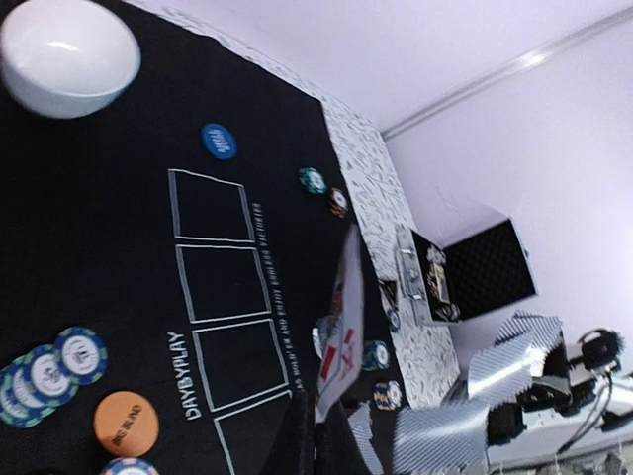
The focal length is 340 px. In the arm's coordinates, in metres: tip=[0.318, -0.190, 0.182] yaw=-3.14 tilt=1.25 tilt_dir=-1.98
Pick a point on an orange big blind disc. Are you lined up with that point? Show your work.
Orange big blind disc: at (126, 420)
Spot straight below the gripper: (118, 400)
Error right in the picture ~ 0.007 m
Error up in the picture ~ -0.013 m
Picture right, in the arm's axes = (cos(yaw), sin(yaw)) = (cos(-3.14), sin(-3.14)) = (-1.000, -0.002)
Picture up, in the arm's axes = (-sin(yaw), cos(yaw)) = (0.002, -1.000)
Move = error right * picture right + error up * picture up = 0.007 * (-1.000, -0.002) + (-0.013) * (0.002, -1.000) = (-0.007, 0.013) m
Target = tip + move = (0.318, -0.190) + (-0.007, 0.013) = (0.311, -0.177) m
Distance to move = sqrt((-0.007)**2 + 0.013**2) = 0.015 m
Lined up (within 0.02 m)? 0.015 < 0.02, so yes
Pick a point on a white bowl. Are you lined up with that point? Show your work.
White bowl: at (71, 56)
Spot straight below the gripper: (118, 400)
Error right in the picture ~ -0.149 m
Error up in the picture ~ 0.230 m
Picture right, in the arm's axes = (cos(yaw), sin(yaw)) = (cos(-3.14), sin(-3.14)) = (-1.000, -0.002)
Picture up, in the arm's axes = (-sin(yaw), cos(yaw)) = (0.002, -1.000)
Move = error right * picture right + error up * picture up = -0.149 * (-1.000, -0.002) + 0.230 * (0.002, -1.000) = (0.149, -0.230) m
Target = tip + move = (0.318, -0.190) + (0.149, -0.230) = (0.467, -0.420) m
Distance to move = sqrt(0.149**2 + (-0.230)**2) = 0.274 m
Lined up (within 0.02 m)? 0.274 >= 0.02, so no
